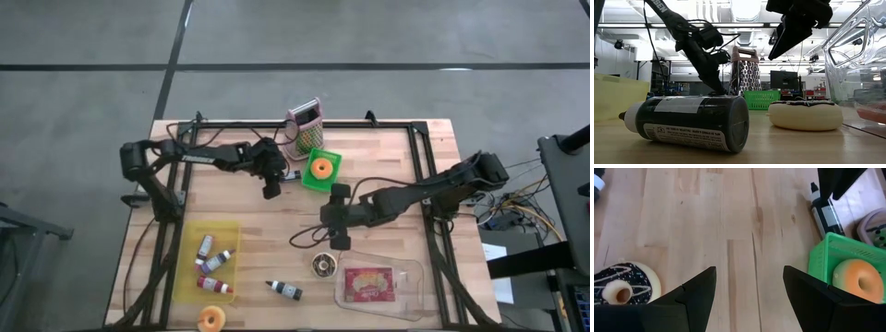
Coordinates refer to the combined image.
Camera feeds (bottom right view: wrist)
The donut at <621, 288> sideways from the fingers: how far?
The TCP must translate sideways to align with the donut at <621, 288>, by 15.1 cm left.
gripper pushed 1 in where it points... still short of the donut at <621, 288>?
yes
